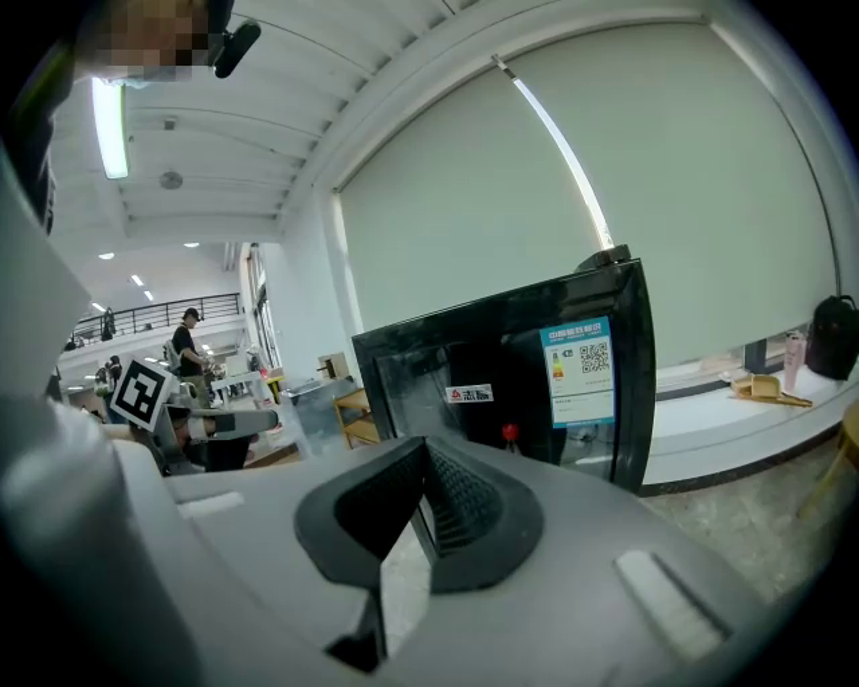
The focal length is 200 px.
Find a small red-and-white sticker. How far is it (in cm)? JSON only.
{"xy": [471, 392], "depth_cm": 23.4}
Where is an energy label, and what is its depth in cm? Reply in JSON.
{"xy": [584, 372], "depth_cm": 16.7}
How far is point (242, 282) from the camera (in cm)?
448.2
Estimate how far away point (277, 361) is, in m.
4.006
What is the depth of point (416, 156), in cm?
109.3
